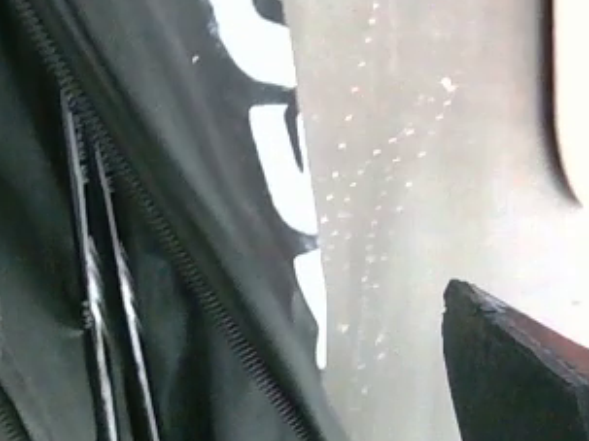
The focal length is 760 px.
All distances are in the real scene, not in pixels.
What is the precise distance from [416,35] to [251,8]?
0.833 ft

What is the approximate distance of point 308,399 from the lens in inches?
7.33

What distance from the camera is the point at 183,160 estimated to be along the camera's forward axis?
0.174m

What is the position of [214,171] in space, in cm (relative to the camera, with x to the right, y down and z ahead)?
(-1.9, -1.2, 18.2)

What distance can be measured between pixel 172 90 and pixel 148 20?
0.017 meters

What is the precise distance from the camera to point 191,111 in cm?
17.9

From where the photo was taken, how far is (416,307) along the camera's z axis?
453 mm

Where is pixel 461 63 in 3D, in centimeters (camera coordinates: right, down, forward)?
(10.0, -9.6, 47.4)

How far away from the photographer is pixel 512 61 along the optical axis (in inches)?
20.66

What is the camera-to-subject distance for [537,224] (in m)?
0.570

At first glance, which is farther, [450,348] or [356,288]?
[356,288]

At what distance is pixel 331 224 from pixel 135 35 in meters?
0.229

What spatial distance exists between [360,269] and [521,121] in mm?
203

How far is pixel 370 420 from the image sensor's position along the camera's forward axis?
42.5 centimetres

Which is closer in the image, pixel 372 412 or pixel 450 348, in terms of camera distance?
pixel 450 348

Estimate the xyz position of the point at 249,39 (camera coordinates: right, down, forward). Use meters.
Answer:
(-0.012, -0.047, 0.197)

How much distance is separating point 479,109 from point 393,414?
0.198 m

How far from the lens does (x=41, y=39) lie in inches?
6.37

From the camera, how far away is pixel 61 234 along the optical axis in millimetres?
220

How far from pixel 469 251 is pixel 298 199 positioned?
1.014 ft
